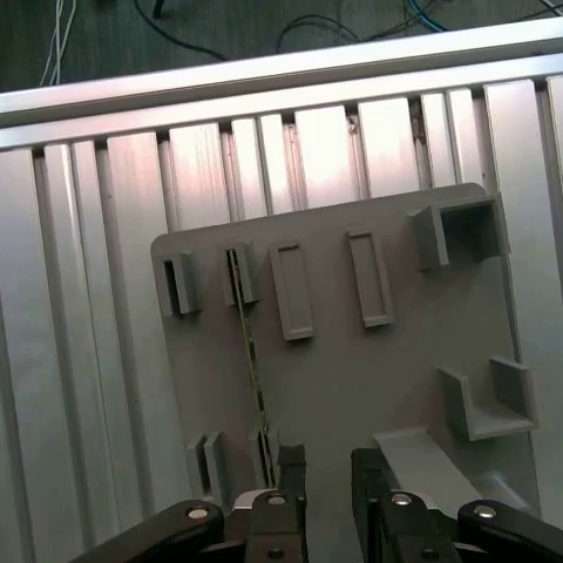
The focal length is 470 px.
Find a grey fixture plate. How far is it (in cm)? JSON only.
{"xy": [357, 375], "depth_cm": 28.1}
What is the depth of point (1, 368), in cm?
29.3
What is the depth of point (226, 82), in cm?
28.9
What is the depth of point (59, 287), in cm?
29.3
